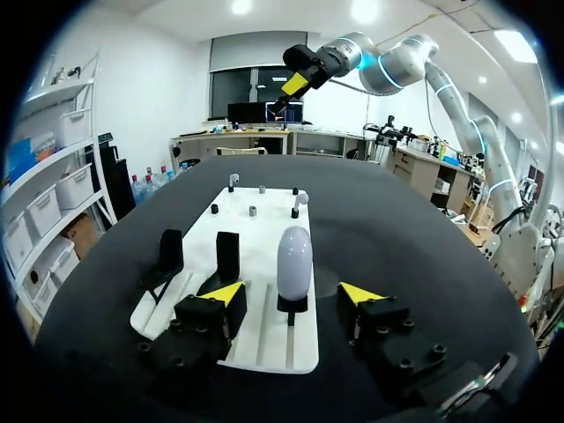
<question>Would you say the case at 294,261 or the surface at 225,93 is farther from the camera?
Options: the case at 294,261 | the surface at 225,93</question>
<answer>the surface at 225,93</answer>
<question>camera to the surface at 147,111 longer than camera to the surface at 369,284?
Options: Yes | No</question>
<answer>Yes</answer>
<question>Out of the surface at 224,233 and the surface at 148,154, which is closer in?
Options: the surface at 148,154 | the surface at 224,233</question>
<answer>the surface at 224,233</answer>
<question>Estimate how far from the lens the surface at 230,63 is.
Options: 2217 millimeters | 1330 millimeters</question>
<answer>2217 millimeters</answer>
